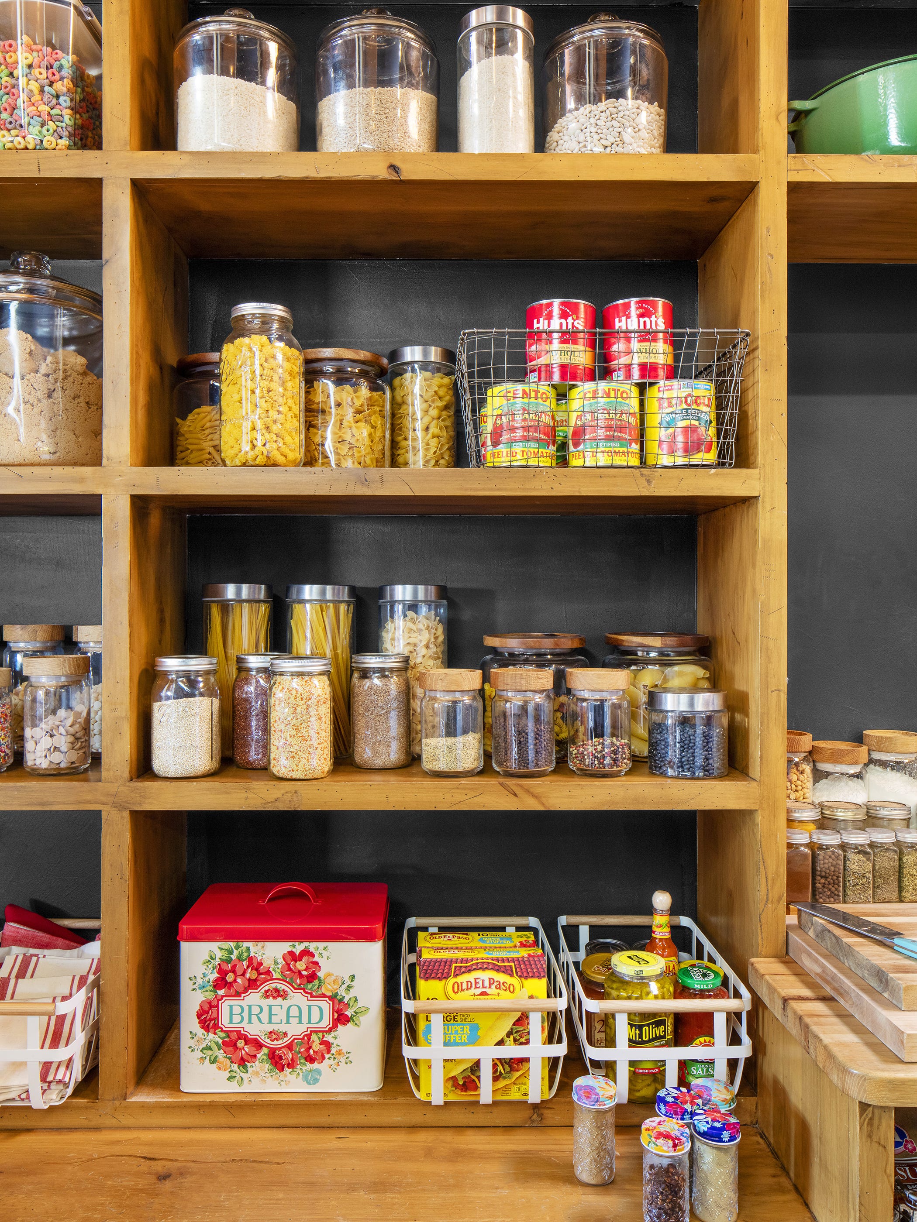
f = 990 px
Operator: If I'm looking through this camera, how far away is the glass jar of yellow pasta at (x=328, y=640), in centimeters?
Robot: 148.0 centimeters
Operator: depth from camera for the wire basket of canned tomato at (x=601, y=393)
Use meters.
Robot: 1.311 meters
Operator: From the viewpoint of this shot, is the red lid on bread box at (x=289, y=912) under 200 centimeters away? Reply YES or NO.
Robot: YES
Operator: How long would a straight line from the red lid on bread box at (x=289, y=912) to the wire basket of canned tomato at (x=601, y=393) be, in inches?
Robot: 31.9 inches
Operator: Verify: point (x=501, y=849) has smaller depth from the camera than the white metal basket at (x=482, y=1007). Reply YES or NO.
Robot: NO
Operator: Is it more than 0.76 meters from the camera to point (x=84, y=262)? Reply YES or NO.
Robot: YES
